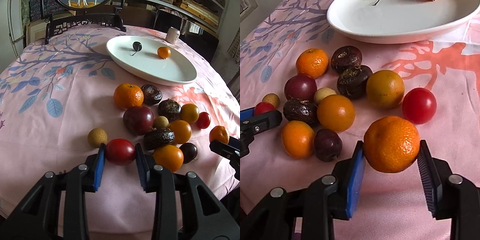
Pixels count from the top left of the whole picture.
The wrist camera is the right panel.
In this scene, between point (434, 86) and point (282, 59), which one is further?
point (282, 59)

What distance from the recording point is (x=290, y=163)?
17.6 cm

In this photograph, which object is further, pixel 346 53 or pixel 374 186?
pixel 346 53

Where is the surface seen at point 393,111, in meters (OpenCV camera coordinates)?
(0.033, -0.008, 0.171)

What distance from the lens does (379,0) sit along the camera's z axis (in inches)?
11.21

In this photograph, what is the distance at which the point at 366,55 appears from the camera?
22.6 centimetres

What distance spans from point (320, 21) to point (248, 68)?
19.0cm

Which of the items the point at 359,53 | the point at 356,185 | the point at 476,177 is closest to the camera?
the point at 356,185

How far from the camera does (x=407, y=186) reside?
0.434ft

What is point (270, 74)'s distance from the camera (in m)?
0.282

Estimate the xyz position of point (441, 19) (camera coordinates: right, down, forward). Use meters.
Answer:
(0.113, -0.144, 0.210)

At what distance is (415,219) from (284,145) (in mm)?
131

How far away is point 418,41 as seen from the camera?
204 mm

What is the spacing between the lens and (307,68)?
20.9cm

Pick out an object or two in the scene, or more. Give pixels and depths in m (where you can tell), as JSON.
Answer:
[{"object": "mandarin", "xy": [391, 143], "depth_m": 0.102}, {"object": "plate", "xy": [454, 21]}]

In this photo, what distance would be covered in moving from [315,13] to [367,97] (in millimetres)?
299

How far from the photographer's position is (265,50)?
34.6 centimetres

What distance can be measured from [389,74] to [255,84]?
252mm
